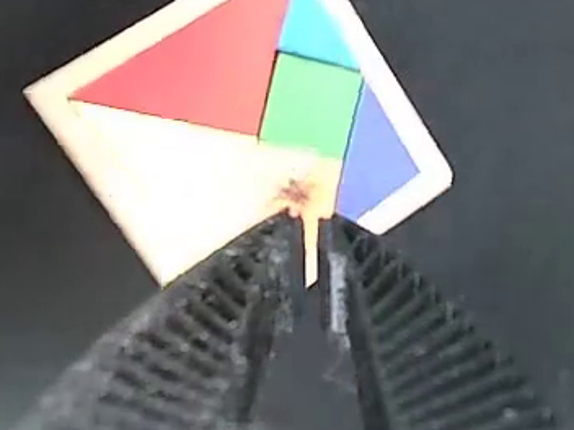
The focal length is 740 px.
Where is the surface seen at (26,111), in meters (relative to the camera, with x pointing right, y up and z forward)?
(-0.095, 0.039, 0.281)

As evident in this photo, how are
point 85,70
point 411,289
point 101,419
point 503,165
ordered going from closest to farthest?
point 101,419
point 411,289
point 85,70
point 503,165

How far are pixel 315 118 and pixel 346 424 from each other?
0.131 meters

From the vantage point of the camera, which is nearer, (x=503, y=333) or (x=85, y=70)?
(x=85, y=70)

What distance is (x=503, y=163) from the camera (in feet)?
1.061

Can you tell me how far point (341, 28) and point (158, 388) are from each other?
228 mm

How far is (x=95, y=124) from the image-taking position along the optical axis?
28.2cm

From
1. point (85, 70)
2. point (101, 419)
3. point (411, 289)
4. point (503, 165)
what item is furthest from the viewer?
point (503, 165)

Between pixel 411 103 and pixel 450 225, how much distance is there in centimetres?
5.7

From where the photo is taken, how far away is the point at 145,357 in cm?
9.9

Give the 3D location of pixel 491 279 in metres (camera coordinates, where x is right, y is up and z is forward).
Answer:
(0.092, -0.029, 0.331)

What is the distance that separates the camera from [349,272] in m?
0.120

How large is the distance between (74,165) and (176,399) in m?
0.211

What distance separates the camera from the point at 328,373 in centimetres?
32.1

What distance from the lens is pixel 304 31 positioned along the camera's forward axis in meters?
0.293

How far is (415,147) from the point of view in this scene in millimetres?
309

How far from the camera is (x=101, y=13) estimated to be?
281 millimetres

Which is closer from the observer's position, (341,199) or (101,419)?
(101,419)

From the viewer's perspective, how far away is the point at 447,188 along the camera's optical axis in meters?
0.319

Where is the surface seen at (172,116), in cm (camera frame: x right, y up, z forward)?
(-4.4, 3.8, 28.8)

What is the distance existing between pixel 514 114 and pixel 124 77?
0.167 meters

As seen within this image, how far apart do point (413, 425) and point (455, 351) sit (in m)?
0.015

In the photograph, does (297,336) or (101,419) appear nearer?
(101,419)
